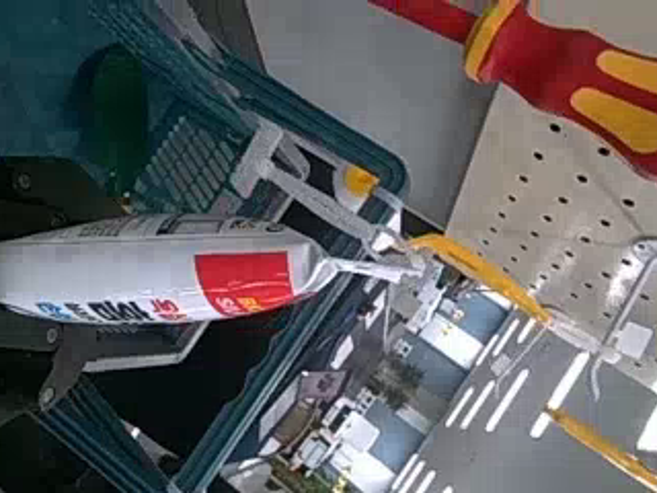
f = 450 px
Calculate the distance from the spot at column 619, row 23 to the tube located at column 142, row 278. Answer in centimeters. Roughly is fine. approx. 22 centimeters
From where this photo was taken, how far away is the spot at column 565, row 111? Answer in centimeters. Roughly is fine. approx. 13 centimeters
what is distance of the spot at column 208, row 136 to the camera
Answer in centimeters. Roughly is fine. approx. 40 centimeters
